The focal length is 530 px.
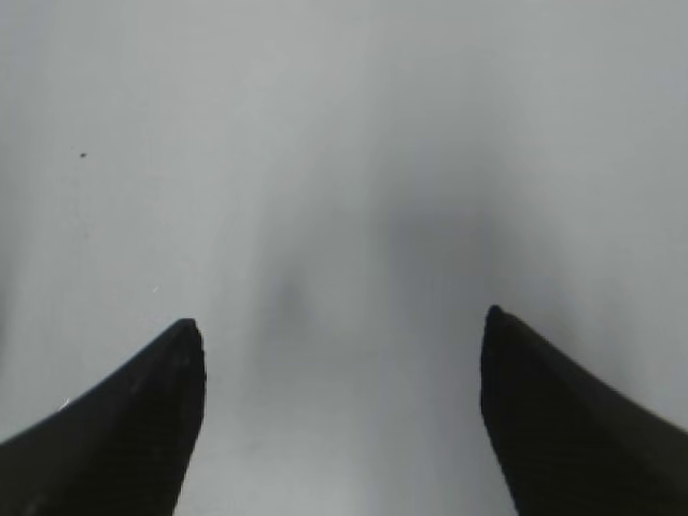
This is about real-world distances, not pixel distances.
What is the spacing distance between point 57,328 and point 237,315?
0.072 metres

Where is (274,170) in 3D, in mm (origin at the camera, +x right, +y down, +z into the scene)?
(-29, -36, 218)

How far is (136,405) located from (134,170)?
16.2 cm

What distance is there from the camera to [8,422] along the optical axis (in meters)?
0.203

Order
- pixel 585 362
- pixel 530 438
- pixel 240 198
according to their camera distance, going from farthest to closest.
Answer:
pixel 240 198, pixel 585 362, pixel 530 438

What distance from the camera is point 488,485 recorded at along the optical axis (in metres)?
0.181

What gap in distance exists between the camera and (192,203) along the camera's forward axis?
8.59 inches

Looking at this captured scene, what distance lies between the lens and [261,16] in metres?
0.241

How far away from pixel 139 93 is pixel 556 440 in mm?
221

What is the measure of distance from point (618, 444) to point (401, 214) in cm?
14.3

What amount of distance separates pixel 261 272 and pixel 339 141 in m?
0.063

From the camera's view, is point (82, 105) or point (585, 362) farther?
point (82, 105)

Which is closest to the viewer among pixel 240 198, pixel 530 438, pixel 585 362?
pixel 530 438

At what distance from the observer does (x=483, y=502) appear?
0.180 m

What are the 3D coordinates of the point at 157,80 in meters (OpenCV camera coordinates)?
(-0.084, -0.080, 0.237)

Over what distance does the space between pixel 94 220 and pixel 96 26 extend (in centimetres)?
9.9

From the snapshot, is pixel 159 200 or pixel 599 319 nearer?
pixel 599 319

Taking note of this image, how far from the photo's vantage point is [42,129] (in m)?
0.236

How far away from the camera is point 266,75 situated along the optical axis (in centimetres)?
23.2

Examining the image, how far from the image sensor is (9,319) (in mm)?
214

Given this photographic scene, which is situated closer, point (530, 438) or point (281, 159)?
point (530, 438)

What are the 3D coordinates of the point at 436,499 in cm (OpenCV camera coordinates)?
(3.1, 8.1, 18.2)

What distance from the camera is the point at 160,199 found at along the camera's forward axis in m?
0.220
